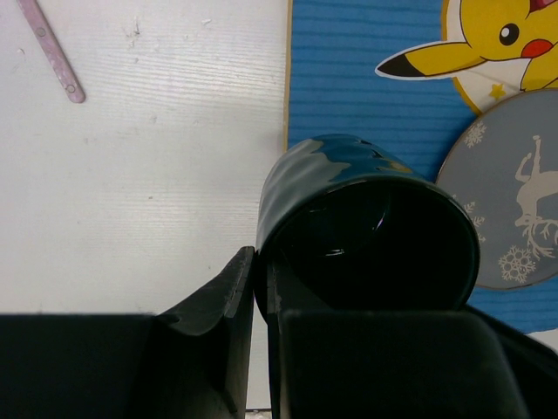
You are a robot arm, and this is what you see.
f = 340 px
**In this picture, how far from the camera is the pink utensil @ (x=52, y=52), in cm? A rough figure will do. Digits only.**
28

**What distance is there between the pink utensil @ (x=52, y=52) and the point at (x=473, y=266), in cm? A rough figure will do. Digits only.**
33

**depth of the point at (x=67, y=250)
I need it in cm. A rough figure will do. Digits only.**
33

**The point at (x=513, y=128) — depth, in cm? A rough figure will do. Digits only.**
33

